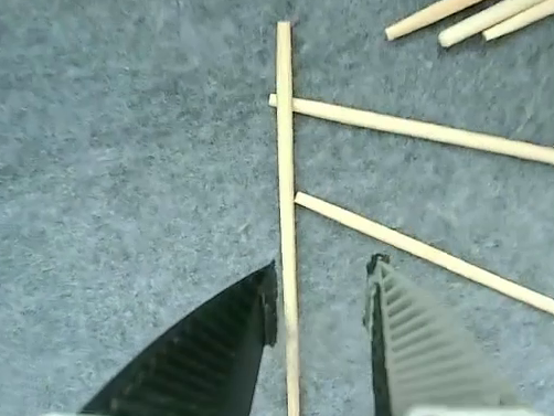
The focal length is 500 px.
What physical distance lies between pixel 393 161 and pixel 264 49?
0.209 feet

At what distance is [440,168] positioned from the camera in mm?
188

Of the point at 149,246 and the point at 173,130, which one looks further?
the point at 149,246

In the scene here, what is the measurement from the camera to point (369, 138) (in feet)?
0.61

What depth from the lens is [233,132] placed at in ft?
0.62

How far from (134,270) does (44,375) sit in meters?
0.08

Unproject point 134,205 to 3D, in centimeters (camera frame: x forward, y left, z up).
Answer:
(20.7, 5.8, 0.1)

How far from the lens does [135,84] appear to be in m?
0.18

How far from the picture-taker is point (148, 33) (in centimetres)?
17.6

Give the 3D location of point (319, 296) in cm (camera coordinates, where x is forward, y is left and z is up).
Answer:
(21.9, -1.9, -3.9)

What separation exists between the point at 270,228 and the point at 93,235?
7.5cm

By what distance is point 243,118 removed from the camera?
0.19 m

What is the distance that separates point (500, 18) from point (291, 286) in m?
0.13

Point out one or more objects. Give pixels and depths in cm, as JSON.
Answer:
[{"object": "grey table cover", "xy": [96, 100], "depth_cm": 18.9}, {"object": "single wooden chopstick", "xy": [284, 212], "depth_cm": 20.0}]

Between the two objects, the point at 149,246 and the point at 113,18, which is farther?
the point at 149,246

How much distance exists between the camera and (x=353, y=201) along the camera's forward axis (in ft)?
0.65

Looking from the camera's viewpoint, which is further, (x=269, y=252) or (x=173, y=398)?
(x=269, y=252)

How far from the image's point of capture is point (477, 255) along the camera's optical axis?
7.96 inches
